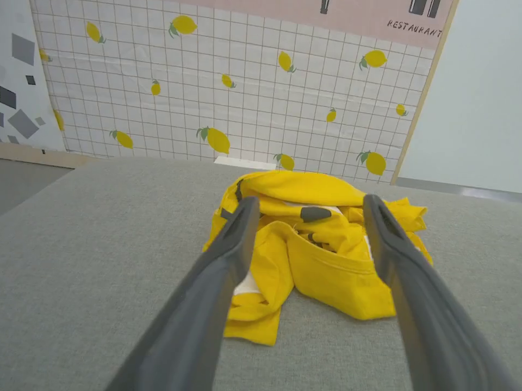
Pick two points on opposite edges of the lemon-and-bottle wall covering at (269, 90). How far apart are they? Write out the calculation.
Physical size ~ 123.1 cm
Edge pixels: (50, 90), (421, 90)
Apparent size = 421 - 50 = 371 px
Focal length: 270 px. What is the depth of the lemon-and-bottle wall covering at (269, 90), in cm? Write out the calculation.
Depth = focal length * physical size / apparent size = 270 * 123.1 / 371 = 89.6 cm
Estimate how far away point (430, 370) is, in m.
0.052
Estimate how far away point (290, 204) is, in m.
0.248
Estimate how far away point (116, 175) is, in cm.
38.8
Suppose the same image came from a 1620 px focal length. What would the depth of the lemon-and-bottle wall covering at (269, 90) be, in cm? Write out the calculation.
Depth = focal length * physical size / apparent size = 1620 * 123.1 / 371 = 537.5 cm
